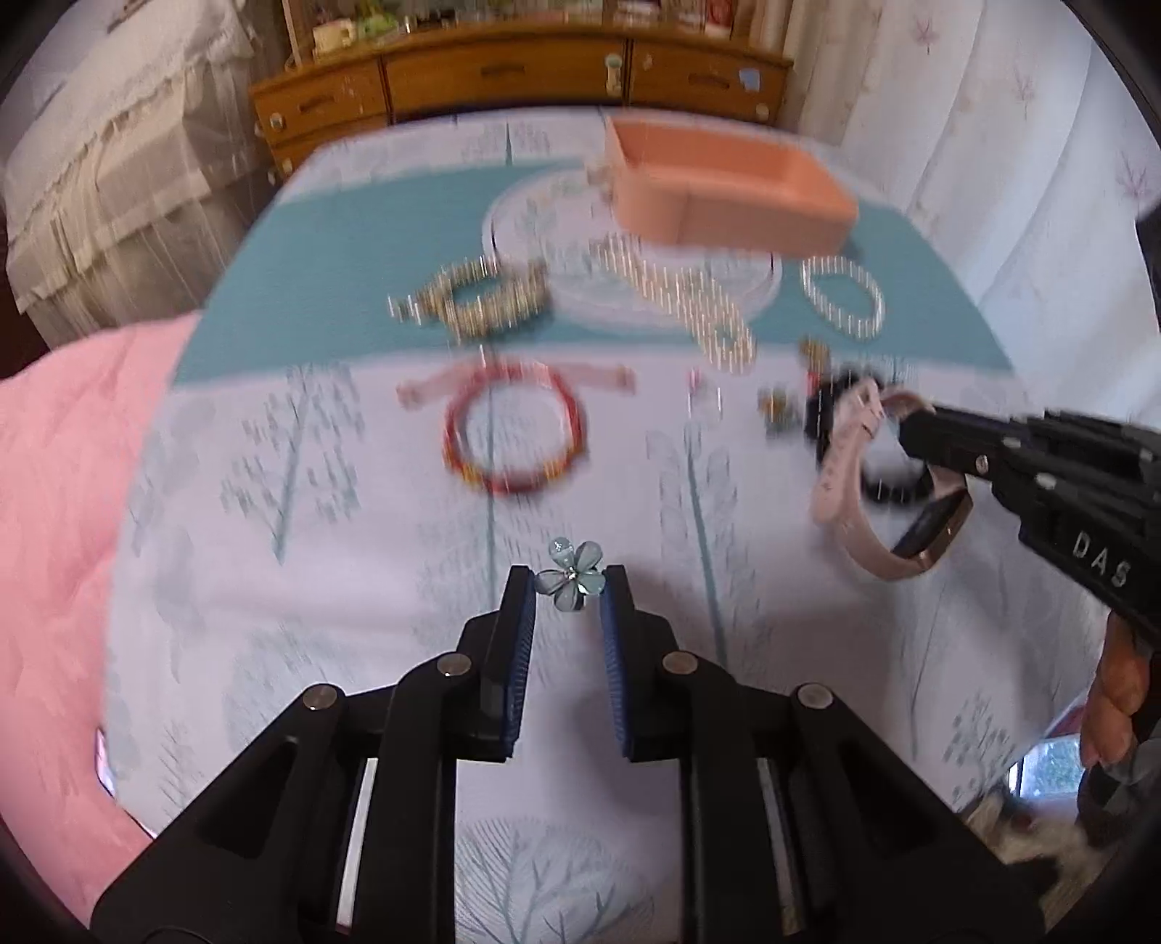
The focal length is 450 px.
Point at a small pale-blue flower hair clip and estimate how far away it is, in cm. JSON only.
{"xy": [578, 578], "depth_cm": 13.7}
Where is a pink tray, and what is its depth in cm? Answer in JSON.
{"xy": [683, 185], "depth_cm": 22.2}
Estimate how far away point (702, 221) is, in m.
0.24
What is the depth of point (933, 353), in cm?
23.5
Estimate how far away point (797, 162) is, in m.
0.29
